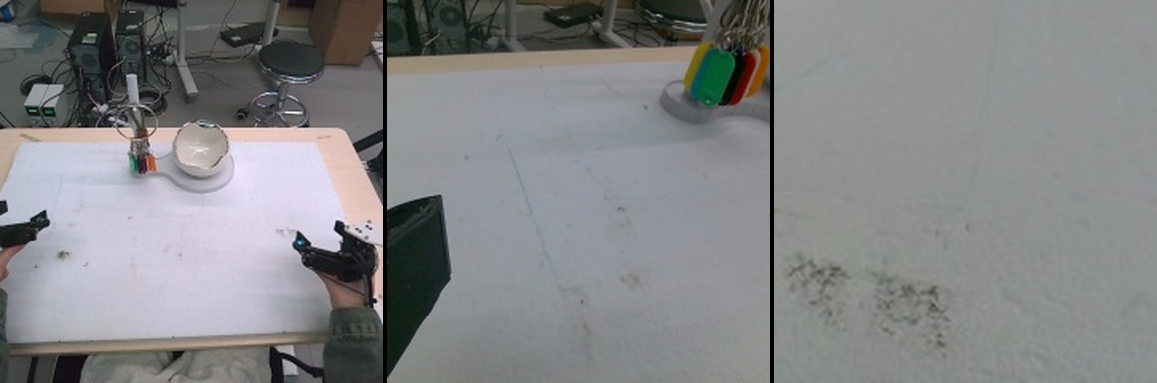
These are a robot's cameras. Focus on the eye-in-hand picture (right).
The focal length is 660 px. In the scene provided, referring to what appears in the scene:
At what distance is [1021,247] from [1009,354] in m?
0.04

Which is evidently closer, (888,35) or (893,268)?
(893,268)

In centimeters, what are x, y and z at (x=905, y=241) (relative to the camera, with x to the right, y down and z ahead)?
(-1.9, 1.6, 21.3)

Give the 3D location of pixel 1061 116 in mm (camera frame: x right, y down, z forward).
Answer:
(34, -29, 264)

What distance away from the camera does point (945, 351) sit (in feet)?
0.61

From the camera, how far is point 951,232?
21.7cm

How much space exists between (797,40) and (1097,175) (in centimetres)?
14.8

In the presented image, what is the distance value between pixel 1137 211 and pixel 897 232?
7.7cm

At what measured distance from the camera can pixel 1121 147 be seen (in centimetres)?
25.2

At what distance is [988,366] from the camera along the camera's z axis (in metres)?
0.18

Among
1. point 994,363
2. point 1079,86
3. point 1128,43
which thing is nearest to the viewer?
point 994,363

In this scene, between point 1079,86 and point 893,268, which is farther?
point 1079,86

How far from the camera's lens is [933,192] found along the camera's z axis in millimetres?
229

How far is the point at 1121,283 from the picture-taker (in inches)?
8.19

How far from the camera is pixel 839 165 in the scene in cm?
23.6

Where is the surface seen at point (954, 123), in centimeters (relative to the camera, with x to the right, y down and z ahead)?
(-0.5, -2.6, 25.8)

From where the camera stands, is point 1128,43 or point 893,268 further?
point 1128,43

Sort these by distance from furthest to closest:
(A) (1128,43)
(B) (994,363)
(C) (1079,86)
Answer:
(A) (1128,43) → (C) (1079,86) → (B) (994,363)

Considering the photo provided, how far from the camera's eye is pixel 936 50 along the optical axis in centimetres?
29.5

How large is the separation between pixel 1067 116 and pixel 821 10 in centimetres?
13.5

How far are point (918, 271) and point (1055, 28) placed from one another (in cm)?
15.4

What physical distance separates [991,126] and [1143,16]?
0.11 meters

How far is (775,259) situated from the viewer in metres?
0.20
